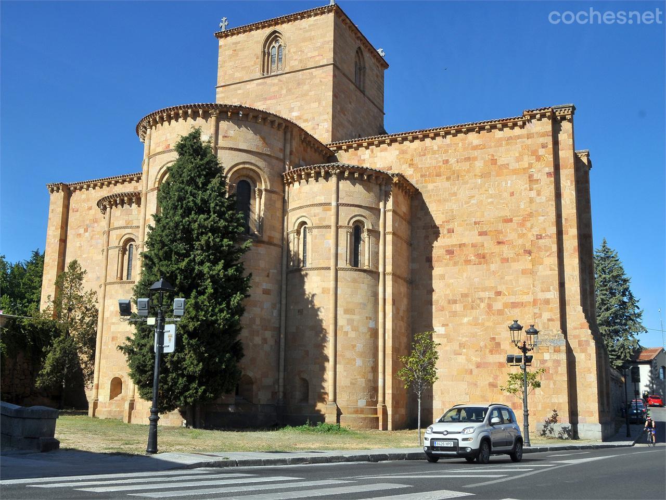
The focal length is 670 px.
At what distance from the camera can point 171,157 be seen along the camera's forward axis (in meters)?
29.5

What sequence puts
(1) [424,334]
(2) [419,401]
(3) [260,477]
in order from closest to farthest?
(3) [260,477] → (2) [419,401] → (1) [424,334]

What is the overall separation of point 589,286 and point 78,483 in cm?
3047

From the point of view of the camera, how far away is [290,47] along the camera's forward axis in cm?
3838

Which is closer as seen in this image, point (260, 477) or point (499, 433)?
point (260, 477)

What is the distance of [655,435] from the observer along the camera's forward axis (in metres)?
37.3

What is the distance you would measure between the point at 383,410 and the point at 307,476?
16365 millimetres

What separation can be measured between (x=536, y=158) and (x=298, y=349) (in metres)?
14.1

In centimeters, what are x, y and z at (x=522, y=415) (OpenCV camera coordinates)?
(831, 726, 2953)

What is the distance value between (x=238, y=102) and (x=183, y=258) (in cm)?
1627

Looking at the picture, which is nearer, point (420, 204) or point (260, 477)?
point (260, 477)

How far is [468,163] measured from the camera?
32.7 meters

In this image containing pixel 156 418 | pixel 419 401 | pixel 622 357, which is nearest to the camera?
pixel 156 418

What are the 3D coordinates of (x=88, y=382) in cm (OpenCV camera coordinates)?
(-1332, 722, 3666)

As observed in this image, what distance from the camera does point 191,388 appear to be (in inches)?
958

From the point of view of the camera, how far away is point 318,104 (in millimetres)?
36844

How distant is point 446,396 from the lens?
31.2 m

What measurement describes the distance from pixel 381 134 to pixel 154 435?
30.3 m

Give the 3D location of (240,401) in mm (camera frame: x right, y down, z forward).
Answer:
(-3790, 6224, 27594)

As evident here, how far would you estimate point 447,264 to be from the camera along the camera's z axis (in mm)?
32312

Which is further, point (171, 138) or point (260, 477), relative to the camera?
point (171, 138)

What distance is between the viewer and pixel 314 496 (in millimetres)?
9609

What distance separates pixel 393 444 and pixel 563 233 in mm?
13503
